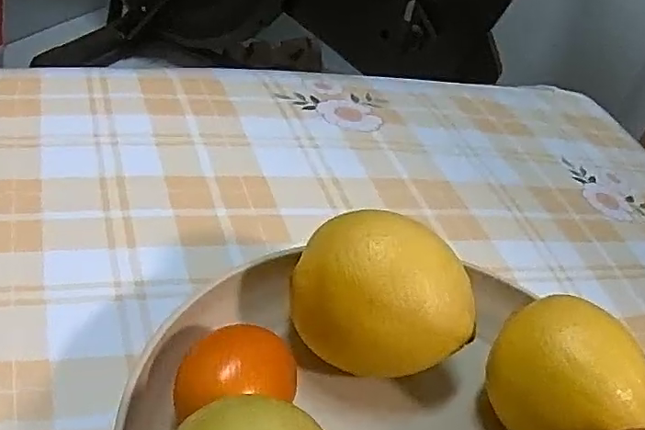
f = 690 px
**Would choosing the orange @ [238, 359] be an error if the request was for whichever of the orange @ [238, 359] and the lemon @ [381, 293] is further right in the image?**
yes

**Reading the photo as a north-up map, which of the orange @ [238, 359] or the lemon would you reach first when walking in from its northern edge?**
the lemon

